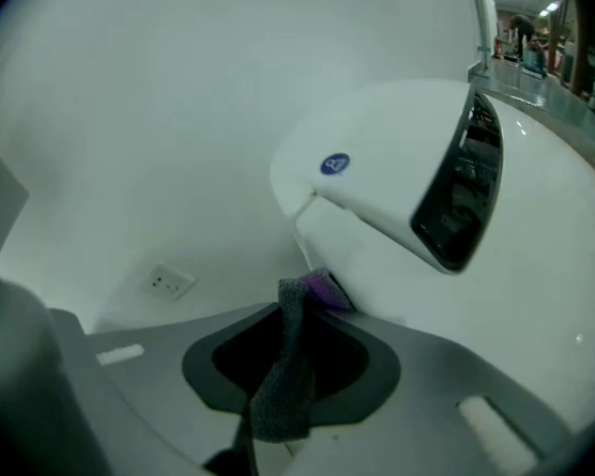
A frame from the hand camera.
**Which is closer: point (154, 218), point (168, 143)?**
point (168, 143)

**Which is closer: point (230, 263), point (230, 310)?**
point (230, 263)

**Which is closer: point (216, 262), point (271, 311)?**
point (271, 311)

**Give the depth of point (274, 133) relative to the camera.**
22.4 cm

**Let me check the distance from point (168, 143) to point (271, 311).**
23.3 cm

